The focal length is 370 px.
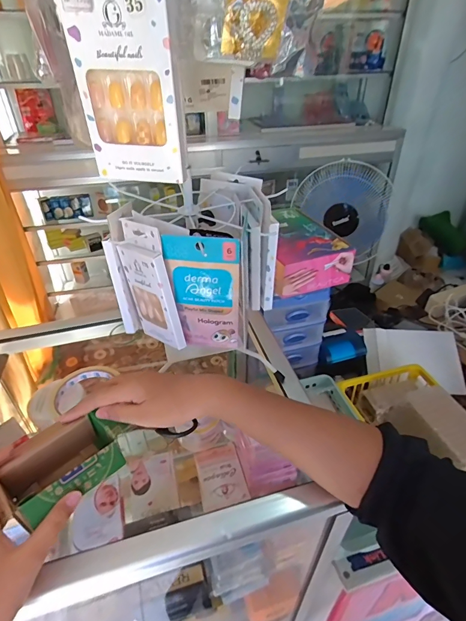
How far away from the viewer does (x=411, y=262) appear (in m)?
2.332

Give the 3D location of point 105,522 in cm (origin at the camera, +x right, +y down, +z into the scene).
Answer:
(-19.0, 31.6, 54.8)

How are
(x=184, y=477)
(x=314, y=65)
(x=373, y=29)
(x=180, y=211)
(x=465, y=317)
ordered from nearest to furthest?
(x=180, y=211)
(x=184, y=477)
(x=465, y=317)
(x=373, y=29)
(x=314, y=65)

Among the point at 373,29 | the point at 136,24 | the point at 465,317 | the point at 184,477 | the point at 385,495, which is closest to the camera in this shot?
the point at 136,24

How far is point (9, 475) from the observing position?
35.6 cm

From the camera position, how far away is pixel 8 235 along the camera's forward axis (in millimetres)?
1481

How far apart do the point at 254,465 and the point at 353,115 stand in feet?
6.981

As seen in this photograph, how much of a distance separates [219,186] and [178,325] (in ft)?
0.606

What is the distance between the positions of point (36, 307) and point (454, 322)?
163.1 centimetres

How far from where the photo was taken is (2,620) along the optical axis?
0.915 ft

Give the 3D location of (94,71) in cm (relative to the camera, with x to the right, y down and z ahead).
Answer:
(-9.4, -16.2, 24.8)

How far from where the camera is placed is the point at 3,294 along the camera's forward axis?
4.699ft

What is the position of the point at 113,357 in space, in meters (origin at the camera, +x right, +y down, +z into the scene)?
(-0.633, 0.249, 1.935)

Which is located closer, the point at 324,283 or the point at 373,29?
the point at 324,283

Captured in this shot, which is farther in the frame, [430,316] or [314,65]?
[314,65]

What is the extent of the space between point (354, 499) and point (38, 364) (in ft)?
5.969

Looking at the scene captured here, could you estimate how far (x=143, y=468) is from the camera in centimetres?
59.8

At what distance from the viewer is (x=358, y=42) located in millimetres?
1984

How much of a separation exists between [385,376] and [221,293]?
1.665 feet

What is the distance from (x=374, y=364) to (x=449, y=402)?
155 millimetres

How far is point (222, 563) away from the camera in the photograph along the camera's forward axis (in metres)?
0.437

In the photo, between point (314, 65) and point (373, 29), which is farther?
point (314, 65)

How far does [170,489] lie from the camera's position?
57.5 centimetres
